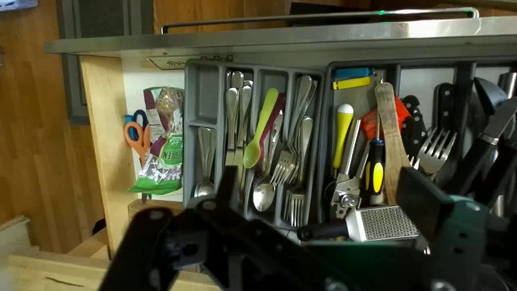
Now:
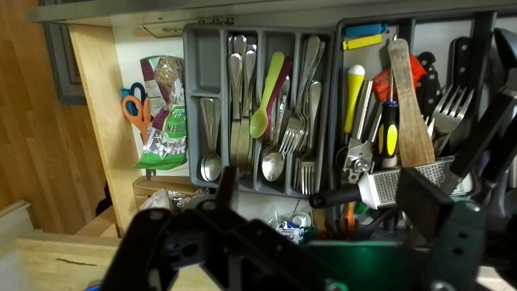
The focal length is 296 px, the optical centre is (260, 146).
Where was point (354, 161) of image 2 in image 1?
[341, 196]
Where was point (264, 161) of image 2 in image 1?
[255, 192]
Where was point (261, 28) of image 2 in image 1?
[257, 66]
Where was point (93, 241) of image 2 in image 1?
[82, 262]
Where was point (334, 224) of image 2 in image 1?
hidden
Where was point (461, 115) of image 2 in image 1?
[445, 157]
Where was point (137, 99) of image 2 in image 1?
[138, 125]
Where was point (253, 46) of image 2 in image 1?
[250, 82]
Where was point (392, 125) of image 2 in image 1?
[379, 163]
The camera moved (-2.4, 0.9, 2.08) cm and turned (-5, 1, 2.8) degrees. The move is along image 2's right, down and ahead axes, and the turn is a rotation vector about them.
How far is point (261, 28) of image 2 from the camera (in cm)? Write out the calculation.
Match in image 1: (257, 66)
Lens distortion: small
Without the rotation = (257, 66) rotated by (5, -1, -2.8) degrees = (247, 38)
Disparity in x = 247 - 261 = -14 px
Pixels from centre = 247 - 260 = -13 px
Depth = (focal length × move right - pixels from centre × move ahead) / disparity = (296 × (-2.4) - (-13) × 2.08) / (-14) = (-710.4 - (-27.04)) / (-14) = -683.36 / (-14) = 48.8 cm
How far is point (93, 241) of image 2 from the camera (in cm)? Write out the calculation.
Match in image 1: (82, 262)
Lens distortion: small
Without the rotation = (82, 262) rotated by (5, -1, -2.8) degrees = (86, 243)
Disparity in x = 86 - 93 = -7 px, too small to triangulate
Depth ≈ 52.3 cm
